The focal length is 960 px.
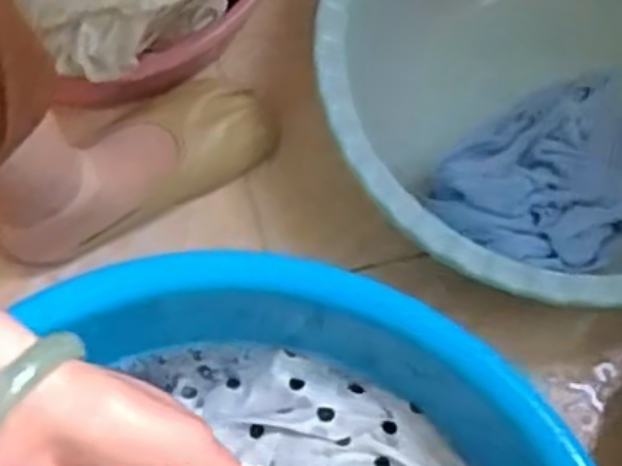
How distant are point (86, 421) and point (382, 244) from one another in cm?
44.5

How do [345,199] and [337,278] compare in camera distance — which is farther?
[345,199]

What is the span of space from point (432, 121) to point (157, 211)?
0.256m

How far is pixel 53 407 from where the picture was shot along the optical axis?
34.1cm

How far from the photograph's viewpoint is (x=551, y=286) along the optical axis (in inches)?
25.48

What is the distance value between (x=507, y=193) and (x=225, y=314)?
22.0cm

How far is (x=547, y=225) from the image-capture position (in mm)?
707

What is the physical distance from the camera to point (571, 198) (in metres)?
0.712

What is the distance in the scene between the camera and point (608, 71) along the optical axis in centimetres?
79.5

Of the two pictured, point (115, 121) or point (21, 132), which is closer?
point (21, 132)

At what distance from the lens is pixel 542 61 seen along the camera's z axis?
827 mm

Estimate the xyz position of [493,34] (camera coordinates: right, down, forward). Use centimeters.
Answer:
(15.6, -17.1, 82.8)

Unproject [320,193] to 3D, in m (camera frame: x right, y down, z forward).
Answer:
(0.008, -0.032, 0.785)

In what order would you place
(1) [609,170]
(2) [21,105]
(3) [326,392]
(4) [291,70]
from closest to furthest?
(2) [21,105], (3) [326,392], (1) [609,170], (4) [291,70]

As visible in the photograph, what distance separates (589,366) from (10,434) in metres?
0.529

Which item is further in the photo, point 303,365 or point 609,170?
point 609,170

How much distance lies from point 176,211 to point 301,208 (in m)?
0.102

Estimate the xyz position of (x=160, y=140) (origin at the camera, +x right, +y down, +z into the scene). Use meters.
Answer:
(-0.119, -0.073, 0.755)

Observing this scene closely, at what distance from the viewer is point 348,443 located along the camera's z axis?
0.639m

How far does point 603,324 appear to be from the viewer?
0.763 metres

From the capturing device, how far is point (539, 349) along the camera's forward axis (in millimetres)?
760

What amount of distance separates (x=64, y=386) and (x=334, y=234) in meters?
0.442

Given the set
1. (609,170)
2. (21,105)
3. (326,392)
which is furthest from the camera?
(609,170)
